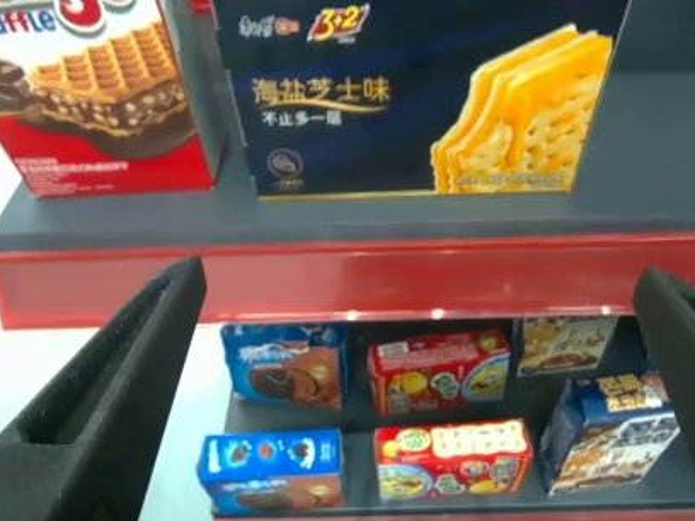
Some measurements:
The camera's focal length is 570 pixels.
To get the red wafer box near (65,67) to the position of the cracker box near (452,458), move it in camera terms 19.5 cm right, 23.7 cm down and 29.6 cm forward.
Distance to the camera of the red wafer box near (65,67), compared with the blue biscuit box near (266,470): closer.
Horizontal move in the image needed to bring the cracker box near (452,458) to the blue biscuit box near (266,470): left.
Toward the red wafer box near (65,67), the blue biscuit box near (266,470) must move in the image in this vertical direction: up.
